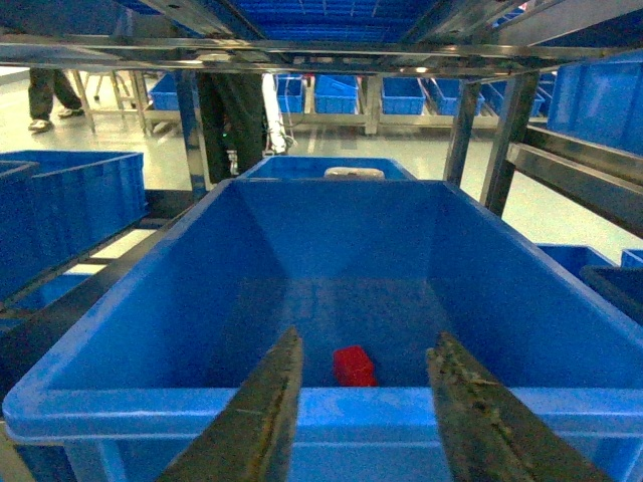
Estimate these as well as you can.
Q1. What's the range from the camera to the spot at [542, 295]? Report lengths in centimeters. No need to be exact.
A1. 34 cm.

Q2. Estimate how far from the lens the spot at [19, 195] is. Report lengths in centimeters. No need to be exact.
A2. I'd say 61 cm.

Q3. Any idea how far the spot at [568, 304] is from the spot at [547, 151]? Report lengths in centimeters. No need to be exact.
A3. Looks like 64 cm.

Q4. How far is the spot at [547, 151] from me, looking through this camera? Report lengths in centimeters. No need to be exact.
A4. The camera is 83 cm from the spot at [547, 151].

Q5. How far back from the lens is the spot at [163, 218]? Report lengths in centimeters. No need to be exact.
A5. Around 106 cm.

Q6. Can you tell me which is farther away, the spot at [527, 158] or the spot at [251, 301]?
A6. That's the spot at [527, 158].

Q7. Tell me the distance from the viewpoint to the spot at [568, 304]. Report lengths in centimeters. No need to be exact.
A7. The depth is 30 cm.

